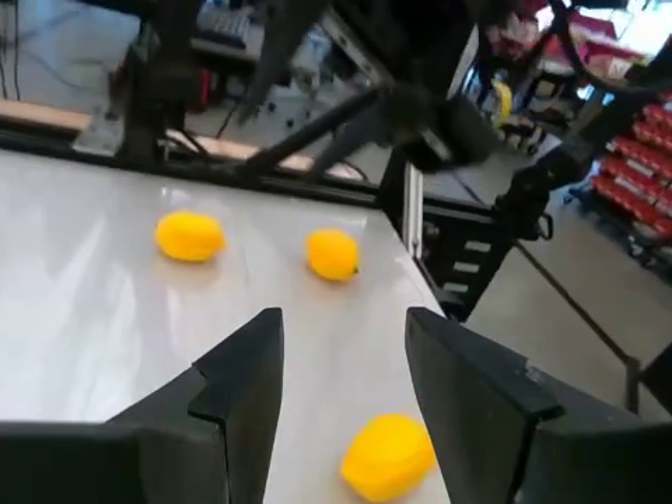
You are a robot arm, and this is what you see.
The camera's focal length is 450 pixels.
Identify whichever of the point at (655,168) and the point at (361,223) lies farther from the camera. the point at (655,168)
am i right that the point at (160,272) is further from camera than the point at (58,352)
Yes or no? yes
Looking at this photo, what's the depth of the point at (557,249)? 2.866 metres
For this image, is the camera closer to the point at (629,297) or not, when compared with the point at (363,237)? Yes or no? no
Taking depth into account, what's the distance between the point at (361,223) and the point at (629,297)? 2.480 metres
